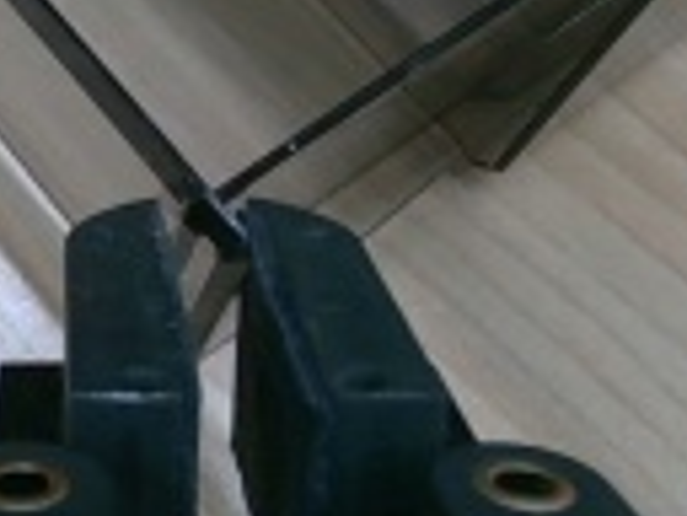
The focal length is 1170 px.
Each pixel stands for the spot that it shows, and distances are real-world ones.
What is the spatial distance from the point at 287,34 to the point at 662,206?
0.05 metres

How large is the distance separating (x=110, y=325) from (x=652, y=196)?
9.4 cm

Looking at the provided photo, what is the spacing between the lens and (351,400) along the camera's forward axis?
0.07m

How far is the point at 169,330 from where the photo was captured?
0.08 metres

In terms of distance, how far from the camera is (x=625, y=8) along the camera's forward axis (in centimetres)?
10.2

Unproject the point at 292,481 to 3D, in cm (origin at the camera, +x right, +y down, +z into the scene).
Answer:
(-0.4, 1.5, 7.8)

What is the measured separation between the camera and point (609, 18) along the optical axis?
10.1 cm

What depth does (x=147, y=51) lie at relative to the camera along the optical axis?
5.69 inches

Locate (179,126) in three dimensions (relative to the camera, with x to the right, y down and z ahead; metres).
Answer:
(-0.020, -0.016, 0.138)

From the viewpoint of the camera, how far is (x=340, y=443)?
0.07 m

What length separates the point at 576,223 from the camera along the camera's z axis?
152mm

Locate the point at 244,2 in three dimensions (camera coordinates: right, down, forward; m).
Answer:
(-0.013, -0.033, 0.151)

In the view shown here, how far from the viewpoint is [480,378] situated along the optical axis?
0.14 metres

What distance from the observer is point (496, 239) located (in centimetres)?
14.8

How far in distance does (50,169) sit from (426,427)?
2.57 inches
